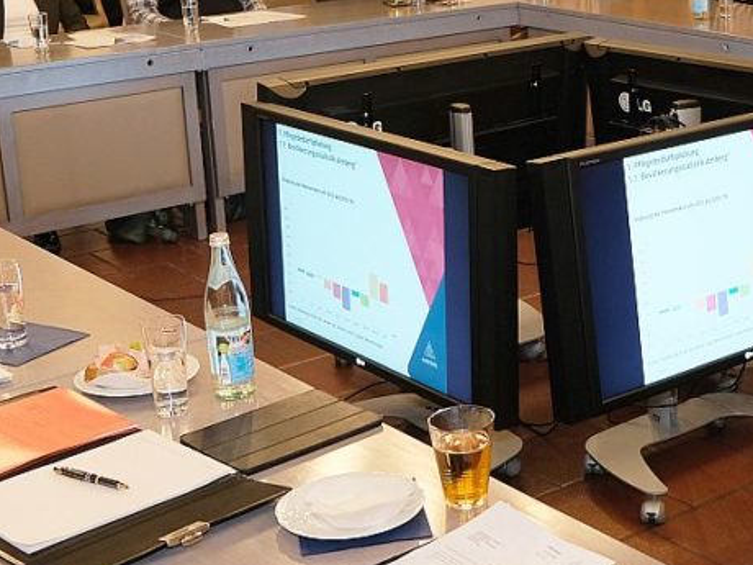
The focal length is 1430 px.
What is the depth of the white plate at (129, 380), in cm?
233.2
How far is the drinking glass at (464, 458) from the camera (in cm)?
193.4
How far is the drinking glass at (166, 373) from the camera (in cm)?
228.3
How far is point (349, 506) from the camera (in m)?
1.915
